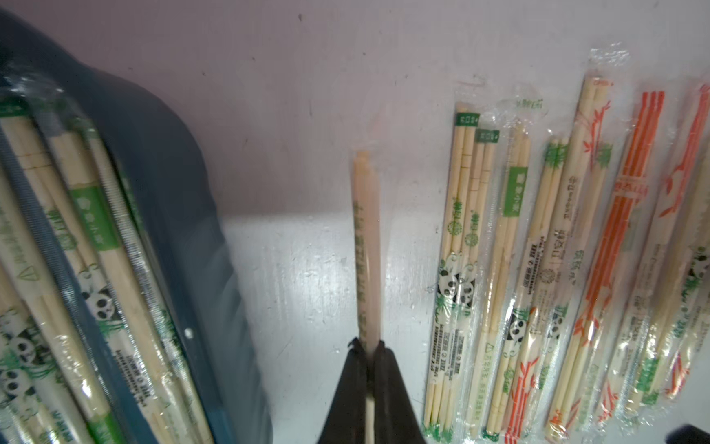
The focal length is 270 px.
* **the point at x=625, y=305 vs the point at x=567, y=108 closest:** The point at x=567, y=108
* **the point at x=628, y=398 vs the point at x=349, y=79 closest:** The point at x=349, y=79
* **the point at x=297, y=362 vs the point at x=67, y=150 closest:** The point at x=67, y=150
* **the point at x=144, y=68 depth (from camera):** 4.7 inches
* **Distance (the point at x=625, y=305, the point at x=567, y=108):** 5.4 inches
